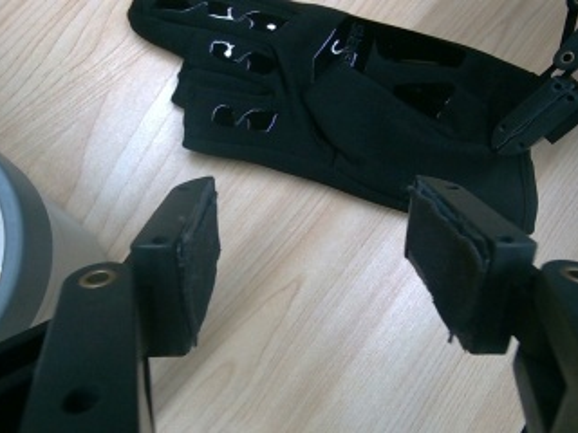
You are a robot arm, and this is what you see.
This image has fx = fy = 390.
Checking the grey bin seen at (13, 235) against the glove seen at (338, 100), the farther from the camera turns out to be the glove.
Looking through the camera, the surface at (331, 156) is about nineteen centimetres away.
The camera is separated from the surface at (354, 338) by eighteen centimetres.
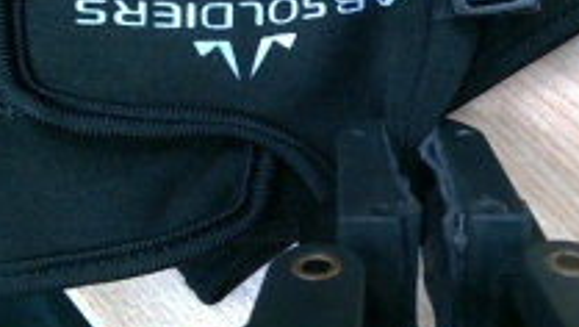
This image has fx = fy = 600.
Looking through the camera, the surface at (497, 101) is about eleven centimetres away.
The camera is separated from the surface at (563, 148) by ten centimetres.
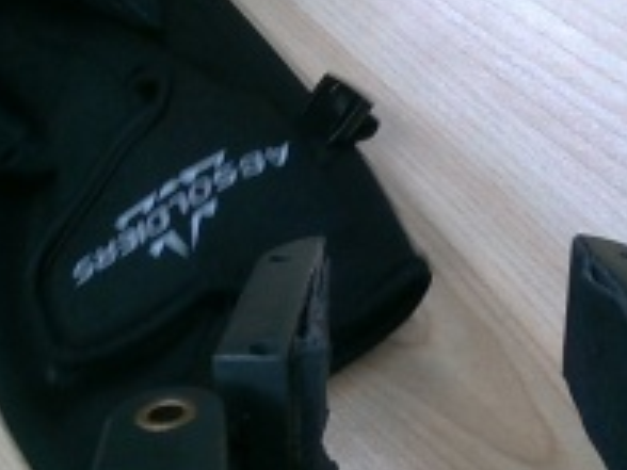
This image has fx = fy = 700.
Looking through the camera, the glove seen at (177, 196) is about fifteen centimetres away.
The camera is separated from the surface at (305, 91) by seventeen centimetres.
